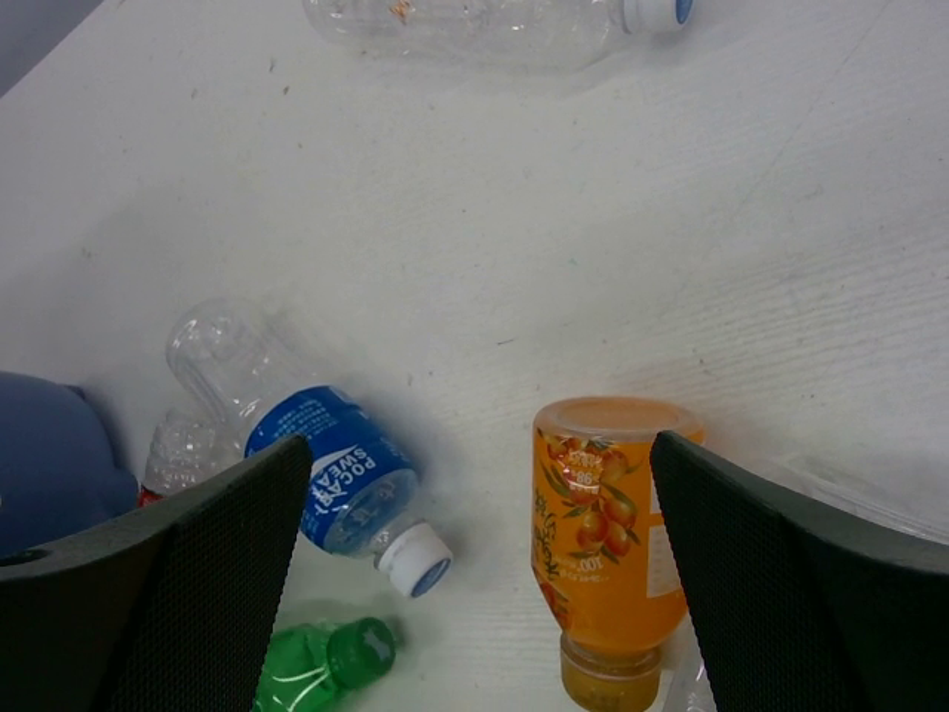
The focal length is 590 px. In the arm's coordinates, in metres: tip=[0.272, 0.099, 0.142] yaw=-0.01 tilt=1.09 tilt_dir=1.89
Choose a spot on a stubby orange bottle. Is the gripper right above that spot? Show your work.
Stubby orange bottle: at (611, 512)
Where the gripper would land: (573, 435)
Error right in the image ≈ 0.012 m
Error up in the image ≈ -0.025 m
Image right, in the arm's axes = (cos(yaw), sin(yaw)) = (cos(-0.01), sin(-0.01)) = (1.000, -0.010)
Image up, in the arm's axes = (-sin(yaw), cos(yaw)) = (0.010, 1.000)
Move = error right * image right + error up * image up = 0.012 * (1.000, -0.010) + (-0.025) * (0.010, 1.000) = (0.012, -0.025) m
New position = tip + move = (0.272, 0.099) + (0.012, -0.025) = (0.284, 0.074) m
Length of the move = sqrt(0.012^2 + (-0.025)^2) = 0.028 m
Lined up (within 0.02 m)? 0.028 >= 0.02, so no
